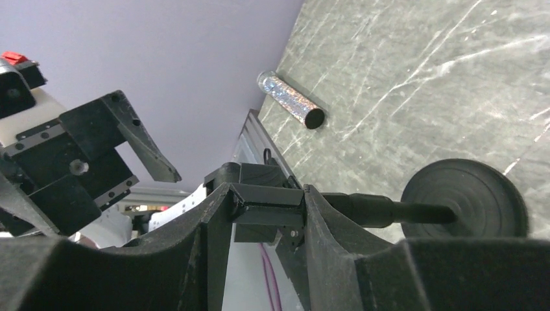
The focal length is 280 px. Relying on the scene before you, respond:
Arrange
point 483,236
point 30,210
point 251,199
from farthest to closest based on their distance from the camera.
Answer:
point 483,236, point 30,210, point 251,199

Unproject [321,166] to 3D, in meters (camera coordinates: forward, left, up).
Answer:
(0.462, -0.068, -0.021)

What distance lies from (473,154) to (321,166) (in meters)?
0.230

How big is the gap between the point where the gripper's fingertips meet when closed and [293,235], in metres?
0.342

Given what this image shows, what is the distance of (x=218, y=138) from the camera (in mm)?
755

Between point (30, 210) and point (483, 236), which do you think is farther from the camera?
point (483, 236)

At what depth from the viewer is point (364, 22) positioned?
0.425 m

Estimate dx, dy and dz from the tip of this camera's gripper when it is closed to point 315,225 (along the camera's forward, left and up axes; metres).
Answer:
(-0.059, -0.017, -0.004)

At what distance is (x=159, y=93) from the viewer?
635 mm

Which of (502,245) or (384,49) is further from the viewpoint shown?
(384,49)

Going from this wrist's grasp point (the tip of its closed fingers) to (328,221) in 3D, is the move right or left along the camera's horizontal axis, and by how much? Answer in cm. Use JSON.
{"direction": "right", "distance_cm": 2.1}

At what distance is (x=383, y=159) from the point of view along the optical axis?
1.169 feet

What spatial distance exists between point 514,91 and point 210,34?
1.783 feet

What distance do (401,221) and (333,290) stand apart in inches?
7.19

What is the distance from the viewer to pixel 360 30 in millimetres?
429

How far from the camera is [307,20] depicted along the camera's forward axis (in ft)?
1.865

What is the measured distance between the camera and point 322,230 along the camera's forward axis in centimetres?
8.4

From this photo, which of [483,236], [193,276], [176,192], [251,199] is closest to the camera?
[193,276]

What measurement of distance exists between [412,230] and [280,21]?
1.746 feet

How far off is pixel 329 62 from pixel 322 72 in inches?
0.79

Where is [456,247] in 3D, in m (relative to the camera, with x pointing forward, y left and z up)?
(0.033, -0.021, -0.011)

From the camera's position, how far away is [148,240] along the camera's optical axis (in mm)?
76

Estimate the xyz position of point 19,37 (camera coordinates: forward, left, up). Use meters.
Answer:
(0.500, 0.467, 0.209)

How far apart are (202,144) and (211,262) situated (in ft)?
2.243

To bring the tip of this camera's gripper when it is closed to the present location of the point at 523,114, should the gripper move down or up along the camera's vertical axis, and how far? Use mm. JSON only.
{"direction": "up", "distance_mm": 53}

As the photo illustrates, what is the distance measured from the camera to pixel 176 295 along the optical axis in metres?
0.064

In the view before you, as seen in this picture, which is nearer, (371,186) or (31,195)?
(31,195)
